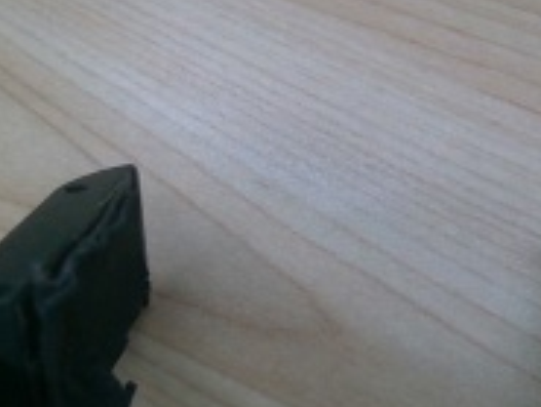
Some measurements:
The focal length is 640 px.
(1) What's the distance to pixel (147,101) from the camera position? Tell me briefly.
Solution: That's 126 millimeters.
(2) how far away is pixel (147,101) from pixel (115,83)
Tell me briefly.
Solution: ~8 millimeters
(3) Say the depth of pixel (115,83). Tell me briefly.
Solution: 128 millimeters.
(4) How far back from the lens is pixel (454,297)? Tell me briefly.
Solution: I'd say 104 millimeters.
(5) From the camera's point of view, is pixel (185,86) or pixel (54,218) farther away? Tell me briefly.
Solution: Pixel (185,86), by depth.
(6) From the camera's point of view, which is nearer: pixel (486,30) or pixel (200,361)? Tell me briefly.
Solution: Pixel (200,361), it seems.
